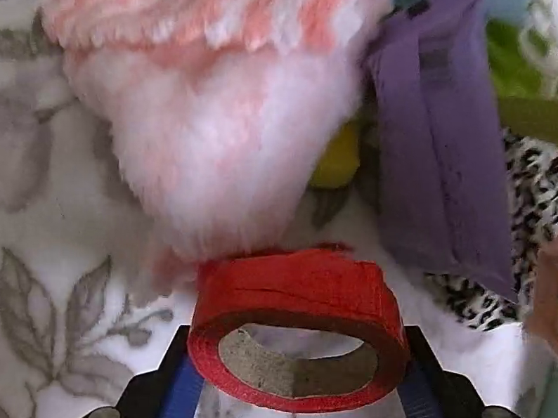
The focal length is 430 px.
**Reading the picture like a line of English text, which of the purple packet at (443, 175) or the red tape roll would you reach first?**
The red tape roll

**If the red tape roll and the purple packet at (443, 175) traded places in a tray, with the purple packet at (443, 175) moving to where the red tape roll is, which way in the image would the purple packet at (443, 175) move, left or right?**
Left

**If you spun the picture half a turn, which of the red tape roll or the purple packet at (443, 175) would sit lower in the frame?**
The purple packet

